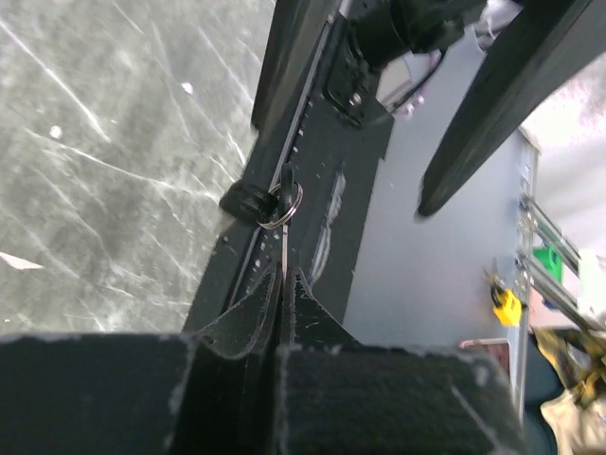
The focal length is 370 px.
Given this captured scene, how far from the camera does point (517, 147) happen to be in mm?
730

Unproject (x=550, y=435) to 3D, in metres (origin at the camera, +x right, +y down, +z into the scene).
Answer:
(0.516, 0.426, 0.760)

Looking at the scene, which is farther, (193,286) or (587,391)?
(587,391)

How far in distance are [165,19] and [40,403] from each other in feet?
1.116

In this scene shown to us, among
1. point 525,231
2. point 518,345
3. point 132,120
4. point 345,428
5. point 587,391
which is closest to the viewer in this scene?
point 345,428

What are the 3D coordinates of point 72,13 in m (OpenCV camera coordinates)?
(-0.161, -0.152, 0.258)

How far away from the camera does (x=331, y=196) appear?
39.1 centimetres

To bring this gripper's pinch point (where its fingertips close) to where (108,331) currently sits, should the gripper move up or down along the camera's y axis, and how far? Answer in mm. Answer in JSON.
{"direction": "down", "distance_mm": 52}

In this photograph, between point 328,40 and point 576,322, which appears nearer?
point 328,40

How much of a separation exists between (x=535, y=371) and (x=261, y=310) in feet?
2.856

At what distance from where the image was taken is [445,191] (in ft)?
0.346

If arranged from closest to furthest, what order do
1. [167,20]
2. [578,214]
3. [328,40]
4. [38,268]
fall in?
[38,268] < [167,20] < [328,40] < [578,214]

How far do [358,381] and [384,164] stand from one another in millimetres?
442

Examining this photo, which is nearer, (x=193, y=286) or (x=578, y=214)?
(x=193, y=286)

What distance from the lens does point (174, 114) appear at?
0.297m

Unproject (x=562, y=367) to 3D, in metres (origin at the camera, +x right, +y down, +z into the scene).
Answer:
(0.557, 0.293, 0.782)

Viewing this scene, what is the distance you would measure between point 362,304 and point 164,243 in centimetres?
22.0

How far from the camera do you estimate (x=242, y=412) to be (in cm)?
5.7

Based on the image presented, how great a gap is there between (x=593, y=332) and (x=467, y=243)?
552mm

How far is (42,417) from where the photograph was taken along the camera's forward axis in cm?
3.0

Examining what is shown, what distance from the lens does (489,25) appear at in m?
0.651

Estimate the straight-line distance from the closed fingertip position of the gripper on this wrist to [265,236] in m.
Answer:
0.191

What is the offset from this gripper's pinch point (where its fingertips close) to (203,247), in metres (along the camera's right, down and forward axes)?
(-0.074, -0.003, 0.152)

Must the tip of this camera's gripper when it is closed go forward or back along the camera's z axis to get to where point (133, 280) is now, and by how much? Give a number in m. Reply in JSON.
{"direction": "forward", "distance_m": 0.116}

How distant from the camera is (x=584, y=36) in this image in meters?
0.082

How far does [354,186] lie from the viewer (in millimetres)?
414

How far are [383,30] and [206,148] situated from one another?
23.9 cm
